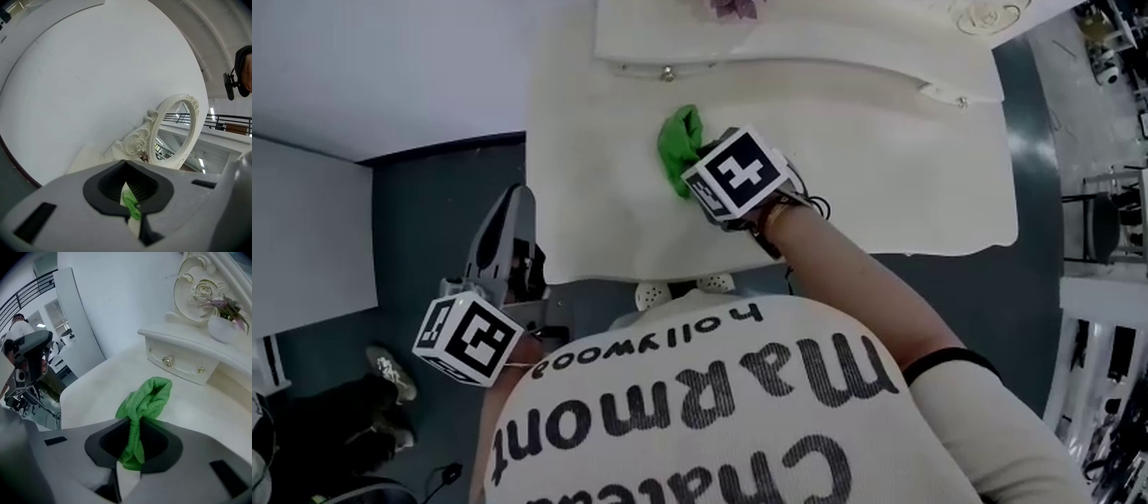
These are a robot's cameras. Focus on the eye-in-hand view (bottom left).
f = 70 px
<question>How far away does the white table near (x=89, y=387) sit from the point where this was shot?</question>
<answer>That's 20.5 cm.</answer>
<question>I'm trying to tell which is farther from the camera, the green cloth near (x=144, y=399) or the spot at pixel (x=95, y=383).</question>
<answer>The farther one is the spot at pixel (x=95, y=383).</answer>
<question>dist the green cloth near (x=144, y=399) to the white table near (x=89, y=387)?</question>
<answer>I get 16.3 cm.</answer>
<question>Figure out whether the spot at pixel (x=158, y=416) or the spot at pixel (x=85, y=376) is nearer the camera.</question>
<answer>The spot at pixel (x=158, y=416), I think.</answer>
